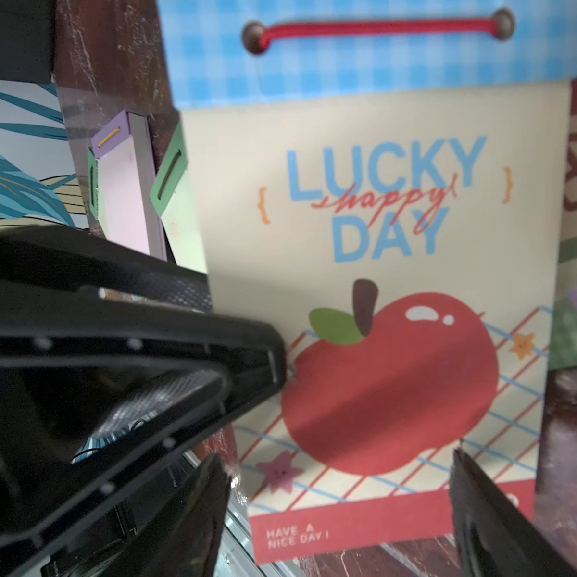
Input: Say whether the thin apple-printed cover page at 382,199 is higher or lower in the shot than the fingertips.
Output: higher
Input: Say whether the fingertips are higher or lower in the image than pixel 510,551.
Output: higher
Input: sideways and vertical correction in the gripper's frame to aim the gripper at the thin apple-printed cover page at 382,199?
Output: 1.1 cm to the right / 7.0 cm up
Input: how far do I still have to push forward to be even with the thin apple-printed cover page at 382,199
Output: 1.5 cm
